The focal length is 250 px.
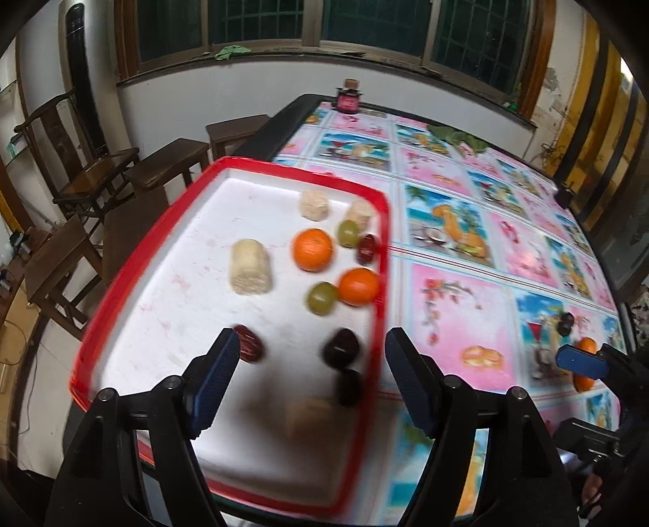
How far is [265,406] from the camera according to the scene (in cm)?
14.8

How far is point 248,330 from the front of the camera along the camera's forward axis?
165 millimetres

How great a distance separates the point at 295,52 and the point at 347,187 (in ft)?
4.025

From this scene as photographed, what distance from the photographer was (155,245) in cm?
19.7

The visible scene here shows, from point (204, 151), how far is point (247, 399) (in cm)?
113.3

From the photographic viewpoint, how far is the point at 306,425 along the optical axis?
14.3 centimetres

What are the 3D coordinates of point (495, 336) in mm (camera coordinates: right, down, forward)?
(184, 71, 194)

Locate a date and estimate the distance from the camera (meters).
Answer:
(366, 249), 0.225 meters

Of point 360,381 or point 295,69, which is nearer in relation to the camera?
point 360,381

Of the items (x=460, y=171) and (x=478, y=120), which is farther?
(x=478, y=120)

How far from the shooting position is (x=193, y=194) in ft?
0.785

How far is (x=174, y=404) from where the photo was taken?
0.060m

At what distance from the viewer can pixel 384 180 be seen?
339 mm

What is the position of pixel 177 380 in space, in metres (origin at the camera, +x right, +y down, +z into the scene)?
(-0.046, 0.039, 0.070)

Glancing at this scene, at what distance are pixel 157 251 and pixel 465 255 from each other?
0.332 metres

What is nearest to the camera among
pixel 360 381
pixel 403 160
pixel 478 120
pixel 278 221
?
pixel 360 381

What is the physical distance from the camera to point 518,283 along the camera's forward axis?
0.781ft

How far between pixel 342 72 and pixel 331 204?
46.70 inches
